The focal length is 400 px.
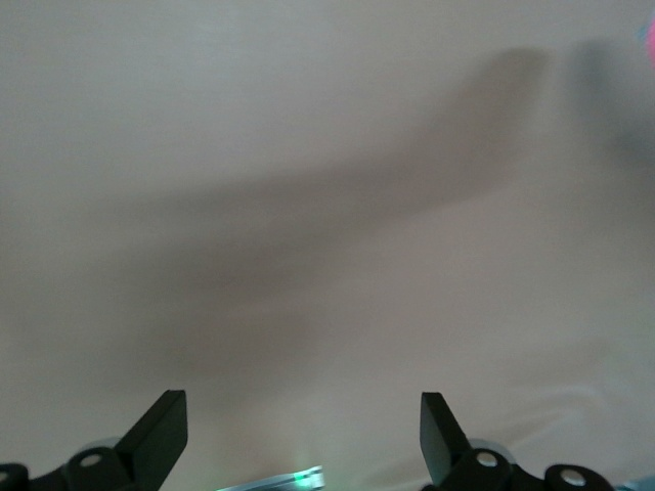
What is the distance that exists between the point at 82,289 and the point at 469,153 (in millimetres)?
491

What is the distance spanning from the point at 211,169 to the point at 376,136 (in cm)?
19.1

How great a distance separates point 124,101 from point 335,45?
0.226 meters

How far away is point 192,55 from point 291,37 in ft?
0.334

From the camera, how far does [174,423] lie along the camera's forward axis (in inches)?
5.49

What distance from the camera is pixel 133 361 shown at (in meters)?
0.504

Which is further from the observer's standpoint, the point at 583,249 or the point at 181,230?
the point at 583,249

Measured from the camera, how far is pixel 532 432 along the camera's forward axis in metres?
0.696

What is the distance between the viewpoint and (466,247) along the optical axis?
1.760 ft

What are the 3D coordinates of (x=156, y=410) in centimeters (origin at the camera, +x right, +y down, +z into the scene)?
(-5.8, 5.4, 13.2)

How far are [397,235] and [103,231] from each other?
34.7cm

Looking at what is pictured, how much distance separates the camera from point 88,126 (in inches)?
15.83

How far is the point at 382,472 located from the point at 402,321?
0.289m

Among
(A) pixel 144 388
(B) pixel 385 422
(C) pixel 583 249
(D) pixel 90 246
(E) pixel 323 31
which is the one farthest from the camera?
(B) pixel 385 422

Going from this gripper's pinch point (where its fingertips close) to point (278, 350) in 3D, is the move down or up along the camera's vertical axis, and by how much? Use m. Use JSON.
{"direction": "down", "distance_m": 0.074}

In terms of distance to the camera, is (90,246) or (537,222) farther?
(537,222)

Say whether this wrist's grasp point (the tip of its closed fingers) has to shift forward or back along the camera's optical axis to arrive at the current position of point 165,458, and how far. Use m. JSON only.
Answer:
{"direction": "back", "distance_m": 0.033}

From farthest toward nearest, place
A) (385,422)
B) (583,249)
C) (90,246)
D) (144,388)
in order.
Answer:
(385,422)
(583,249)
(144,388)
(90,246)

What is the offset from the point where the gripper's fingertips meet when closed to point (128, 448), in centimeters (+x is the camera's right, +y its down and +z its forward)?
(-4.8, -0.5, -5.0)

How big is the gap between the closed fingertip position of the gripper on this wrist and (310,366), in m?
0.407

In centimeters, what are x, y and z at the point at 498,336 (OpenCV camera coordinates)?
(25.7, 13.1, 60.2)

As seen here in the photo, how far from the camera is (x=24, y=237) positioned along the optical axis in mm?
427

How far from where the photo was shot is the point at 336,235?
0.496 m

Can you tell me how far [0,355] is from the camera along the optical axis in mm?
468

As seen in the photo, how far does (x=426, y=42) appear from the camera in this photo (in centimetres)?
43.5

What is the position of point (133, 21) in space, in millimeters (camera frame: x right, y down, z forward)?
(-190, -220, 378)

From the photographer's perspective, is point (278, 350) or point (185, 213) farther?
point (278, 350)
